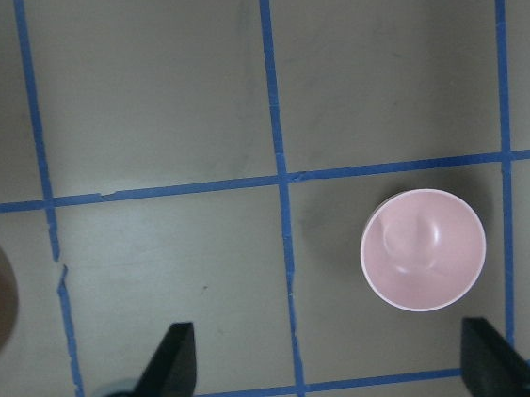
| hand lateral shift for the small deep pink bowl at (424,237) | 0.13 m right |
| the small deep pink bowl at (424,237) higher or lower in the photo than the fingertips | higher |
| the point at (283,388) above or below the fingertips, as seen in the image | below |
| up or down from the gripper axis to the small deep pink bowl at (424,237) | down |
